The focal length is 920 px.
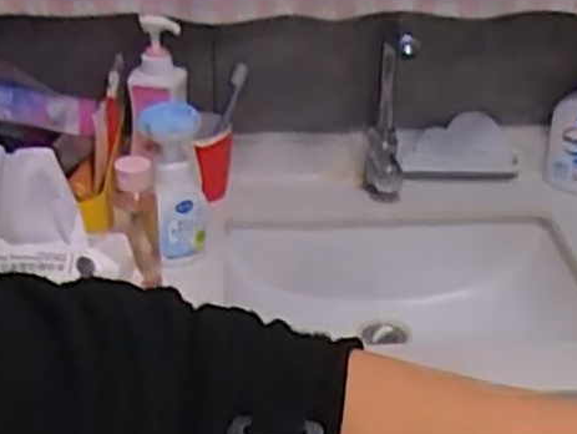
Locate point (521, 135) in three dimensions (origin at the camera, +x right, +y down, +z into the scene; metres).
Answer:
(0.333, -0.117, 1.305)

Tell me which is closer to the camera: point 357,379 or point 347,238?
point 357,379

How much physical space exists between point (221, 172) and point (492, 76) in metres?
0.437

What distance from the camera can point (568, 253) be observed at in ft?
3.897

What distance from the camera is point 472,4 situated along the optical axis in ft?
3.460

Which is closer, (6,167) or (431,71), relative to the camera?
(6,167)

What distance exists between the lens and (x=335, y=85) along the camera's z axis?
1.349 metres

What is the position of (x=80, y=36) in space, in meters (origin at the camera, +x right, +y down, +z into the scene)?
(-0.256, -0.222, 1.130)

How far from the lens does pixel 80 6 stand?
1108 mm

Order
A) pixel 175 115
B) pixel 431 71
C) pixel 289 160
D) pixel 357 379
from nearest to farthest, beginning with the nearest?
1. pixel 357 379
2. pixel 175 115
3. pixel 431 71
4. pixel 289 160

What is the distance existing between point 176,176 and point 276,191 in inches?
10.98

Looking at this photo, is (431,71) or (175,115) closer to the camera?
(175,115)

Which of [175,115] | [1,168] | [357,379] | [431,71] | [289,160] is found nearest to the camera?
[357,379]

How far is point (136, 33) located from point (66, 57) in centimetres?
10.6

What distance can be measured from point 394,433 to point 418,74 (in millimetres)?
921

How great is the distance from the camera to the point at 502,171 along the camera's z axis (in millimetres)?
1298

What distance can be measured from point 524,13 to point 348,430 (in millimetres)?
837

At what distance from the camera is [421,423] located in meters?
0.328

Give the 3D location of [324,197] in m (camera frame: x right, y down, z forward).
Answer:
(0.053, -0.028, 1.331)

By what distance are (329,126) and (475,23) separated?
370mm

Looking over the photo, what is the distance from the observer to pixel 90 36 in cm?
113.1

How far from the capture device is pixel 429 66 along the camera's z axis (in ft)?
3.882

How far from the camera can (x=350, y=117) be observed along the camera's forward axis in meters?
1.388
